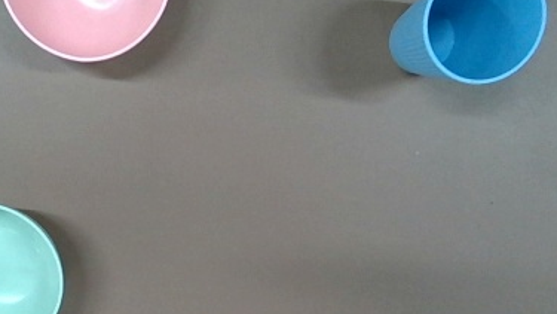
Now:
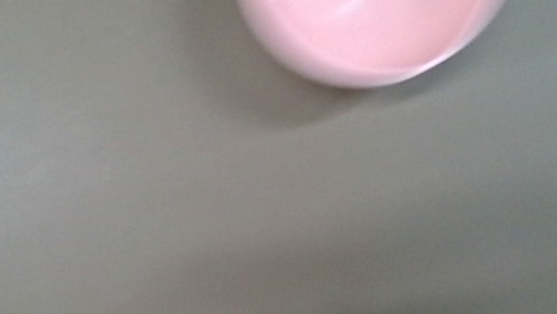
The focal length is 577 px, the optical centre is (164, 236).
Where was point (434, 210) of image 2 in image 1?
[105, 160]
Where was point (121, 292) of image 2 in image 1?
out of view
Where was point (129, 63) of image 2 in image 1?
out of view
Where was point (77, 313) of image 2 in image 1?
out of view
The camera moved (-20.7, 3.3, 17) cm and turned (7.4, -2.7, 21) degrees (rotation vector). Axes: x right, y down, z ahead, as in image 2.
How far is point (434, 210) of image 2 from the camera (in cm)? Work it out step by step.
Same point in image 1: (105, 160)
Lens distortion: small
Corrected for the turn = (105, 160) rotated by (-7.4, 2.7, -21) degrees = (122, 254)
Parallax in x = 122 - 434 = -312 px
Pixels from centre = 122 - 164 = -42 px
Depth = (focal length · move right - pixels from centre · move ahead) / parallax = (577 · (-20.7) - (-42) · 17) / (-312) = (-11943.9 - (-714)) / (-312) = -11229.9 / (-312) = 36.0 cm
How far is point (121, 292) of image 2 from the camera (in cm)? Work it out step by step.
Same point in image 1: out of view, so can't triangulate
Depth ≈ 36.7 cm
